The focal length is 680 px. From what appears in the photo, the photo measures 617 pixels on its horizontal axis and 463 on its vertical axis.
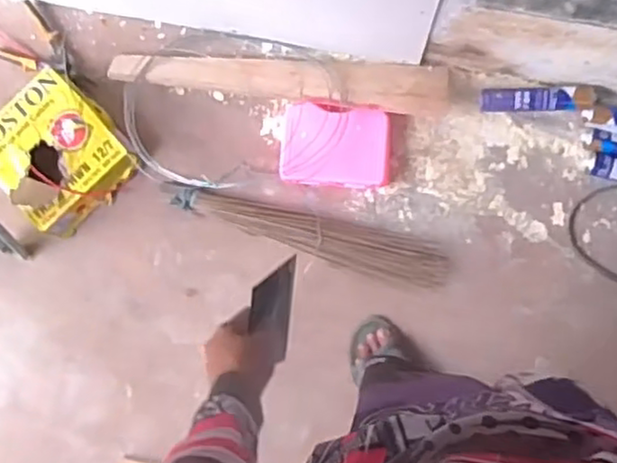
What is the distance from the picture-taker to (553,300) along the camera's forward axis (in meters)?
1.38

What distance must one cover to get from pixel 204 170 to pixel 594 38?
0.80 meters

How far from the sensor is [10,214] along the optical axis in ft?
4.81

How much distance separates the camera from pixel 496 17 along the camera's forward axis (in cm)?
112.7

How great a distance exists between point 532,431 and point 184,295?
3.403 ft

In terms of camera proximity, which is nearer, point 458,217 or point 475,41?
point 475,41

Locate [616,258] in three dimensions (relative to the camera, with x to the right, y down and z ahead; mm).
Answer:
(625, 56, 1373)

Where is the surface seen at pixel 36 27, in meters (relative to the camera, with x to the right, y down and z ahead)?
(-0.604, -0.453, 1.499)

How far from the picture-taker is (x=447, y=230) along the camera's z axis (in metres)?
1.39

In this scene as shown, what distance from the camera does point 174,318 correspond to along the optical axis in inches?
56.74

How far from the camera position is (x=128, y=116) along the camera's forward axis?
1438mm

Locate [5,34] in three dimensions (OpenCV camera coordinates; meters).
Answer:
(-0.682, -0.443, 1.522)

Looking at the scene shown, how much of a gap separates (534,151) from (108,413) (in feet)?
3.43

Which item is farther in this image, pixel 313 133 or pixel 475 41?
pixel 313 133

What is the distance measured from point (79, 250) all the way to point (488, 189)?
879 millimetres

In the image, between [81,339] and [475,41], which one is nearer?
[475,41]

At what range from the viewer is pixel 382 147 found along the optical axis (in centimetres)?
137.6

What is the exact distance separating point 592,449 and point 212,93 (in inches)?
44.72

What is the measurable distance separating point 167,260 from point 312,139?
404mm

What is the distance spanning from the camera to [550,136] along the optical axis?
136.5 cm

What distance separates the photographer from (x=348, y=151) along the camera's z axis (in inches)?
53.86
